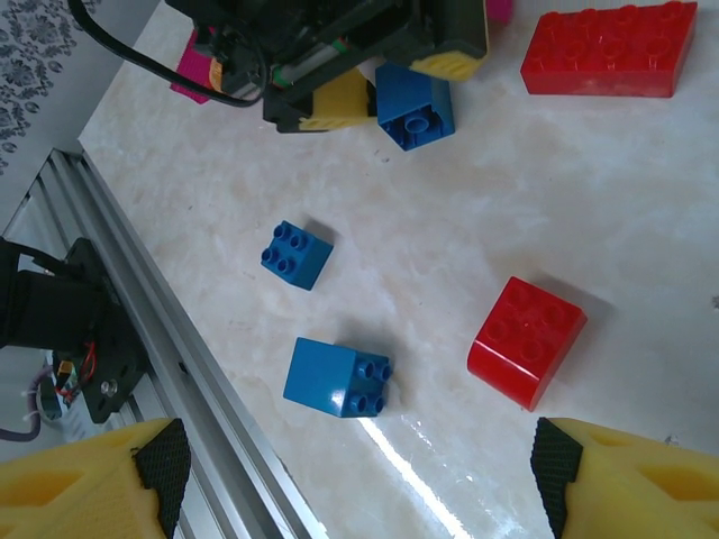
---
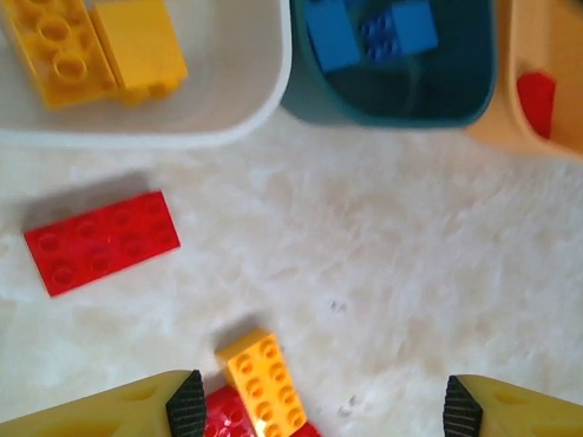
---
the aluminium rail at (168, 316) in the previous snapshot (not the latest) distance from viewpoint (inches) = 14
